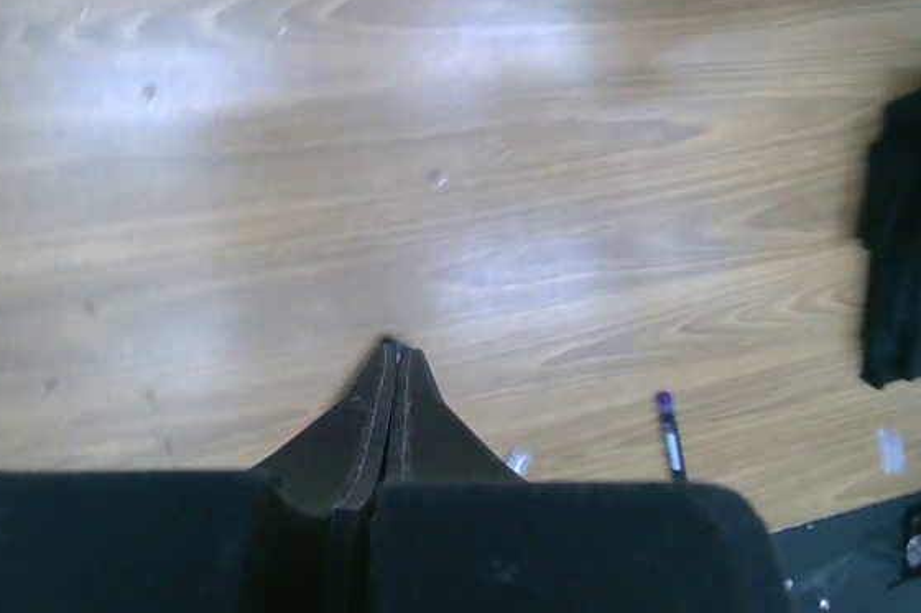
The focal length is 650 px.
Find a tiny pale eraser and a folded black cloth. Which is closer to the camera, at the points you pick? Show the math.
Tiny pale eraser: pixel (890, 449), depth ~ 51.0 cm
Folded black cloth: pixel (908, 255), depth ~ 42.7 cm
Compare the depths: 42.7 < 51.0
Closer to the camera: folded black cloth
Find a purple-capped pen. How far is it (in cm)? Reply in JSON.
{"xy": [670, 434], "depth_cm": 44.0}
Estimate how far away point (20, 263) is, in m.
0.315
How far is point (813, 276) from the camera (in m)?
0.448
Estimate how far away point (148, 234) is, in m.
0.328
